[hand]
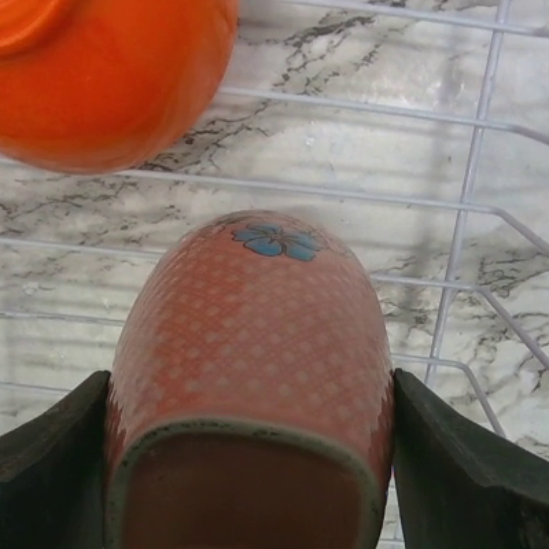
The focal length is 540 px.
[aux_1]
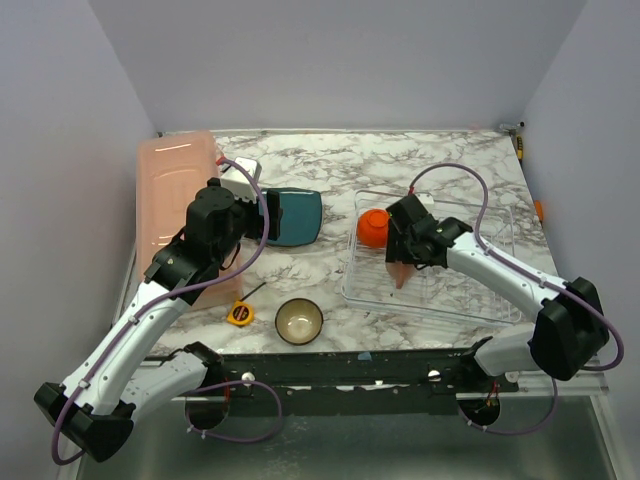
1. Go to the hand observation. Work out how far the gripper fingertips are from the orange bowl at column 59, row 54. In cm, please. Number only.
10
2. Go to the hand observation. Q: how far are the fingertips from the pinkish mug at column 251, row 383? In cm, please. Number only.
5
